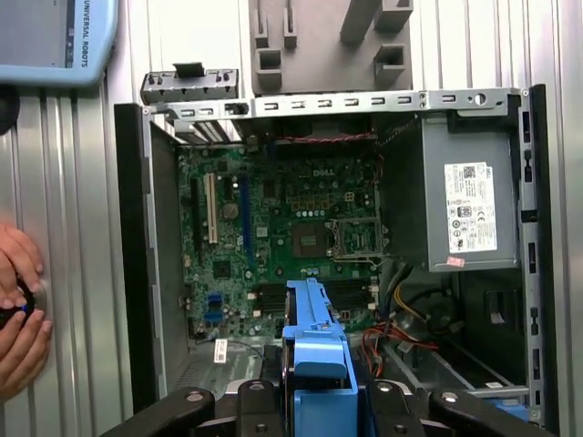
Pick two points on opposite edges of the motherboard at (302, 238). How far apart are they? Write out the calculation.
Real size ≈ 24.8 cm
Edges: (182, 243), (384, 236)
Apparent size = √((384 - 182)² + (243 - 236)²) = 202 px
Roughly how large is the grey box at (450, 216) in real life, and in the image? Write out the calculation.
Real size ≈ 13.5 cm
Edges: (445, 116), (453, 271)
Apparent size = √((453 - 445)² + (271 - 116)²) = 155 px
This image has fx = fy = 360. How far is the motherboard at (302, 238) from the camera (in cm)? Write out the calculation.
Distance = focal length · real size / apparent size = 360 · 24.8 / 202 = 44.2 cm
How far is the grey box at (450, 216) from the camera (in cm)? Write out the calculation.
Distance = focal length · real size / apparent size = 360 · 13.5 / 155 = 31.4 cm
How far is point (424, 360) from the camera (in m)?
0.427
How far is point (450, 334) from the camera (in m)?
0.454
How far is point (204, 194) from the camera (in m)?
0.446
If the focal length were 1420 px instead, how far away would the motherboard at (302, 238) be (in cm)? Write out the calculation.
Distance = focal length · real size / apparent size = 1420 · 24.8 / 202 = 174.3 cm
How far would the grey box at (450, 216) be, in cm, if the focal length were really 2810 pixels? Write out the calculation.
Distance = focal length · real size / apparent size = 2810 · 13.5 / 155 = 244.7 cm
